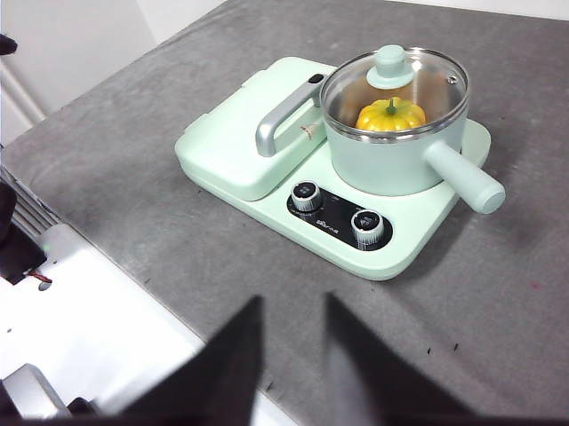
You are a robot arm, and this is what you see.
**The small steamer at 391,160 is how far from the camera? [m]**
0.415

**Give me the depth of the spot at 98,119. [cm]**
80.5

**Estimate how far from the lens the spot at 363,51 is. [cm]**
77.5

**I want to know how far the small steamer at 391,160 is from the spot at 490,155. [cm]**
20.4

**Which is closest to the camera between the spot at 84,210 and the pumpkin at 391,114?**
pumpkin at 391,114

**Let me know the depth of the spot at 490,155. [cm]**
53.7

